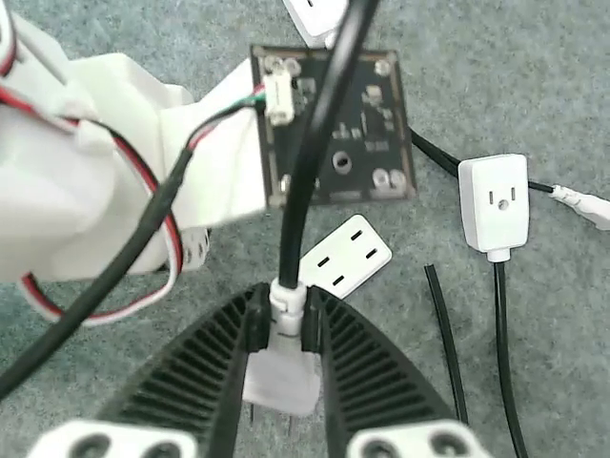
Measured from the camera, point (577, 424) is 237 mm away.
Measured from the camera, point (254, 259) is 236 mm away.
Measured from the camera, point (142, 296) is 227 mm away.
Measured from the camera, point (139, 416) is 79 mm away.
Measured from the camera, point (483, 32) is 266 mm away.
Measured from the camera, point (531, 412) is 236 mm away.
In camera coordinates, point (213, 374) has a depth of 93 mm.
